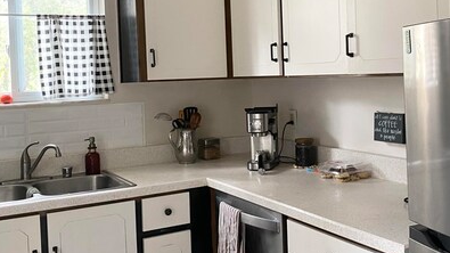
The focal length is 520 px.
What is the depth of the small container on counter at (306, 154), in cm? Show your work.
Endpoints: (306, 137), (306, 167)
Actual size ≈ 15.1 cm
Size in the image = 167 - 137 = 30 px
Distance from the camera = focal length · actual size / size in the image = 520 · 15.1 / 30 = 261.7 cm
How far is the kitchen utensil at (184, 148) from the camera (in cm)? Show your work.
Endpoints: (183, 128), (183, 164)
Actual size ≈ 19.6 cm
Size in the image = 164 - 128 = 36 px
Distance from the camera = focal length · actual size / size in the image = 520 · 19.6 / 36 = 283.1 cm
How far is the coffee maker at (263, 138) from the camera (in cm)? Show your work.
Endpoints: (260, 106), (263, 171)
Actual size ≈ 31.5 cm
Size in the image = √((263 - 260)² + (171 - 106)²) = 65 px
Distance from the camera = focal length · actual size / size in the image = 520 · 31.5 / 65 = 252.0 cm
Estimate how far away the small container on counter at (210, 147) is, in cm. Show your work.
Endpoints: (198, 148), (220, 148)
Actual size ≈ 12.8 cm
Size in the image = 220 - 198 = 22 px
Distance from the camera = focal length · actual size / size in the image = 520 · 12.8 / 22 = 302.5 cm
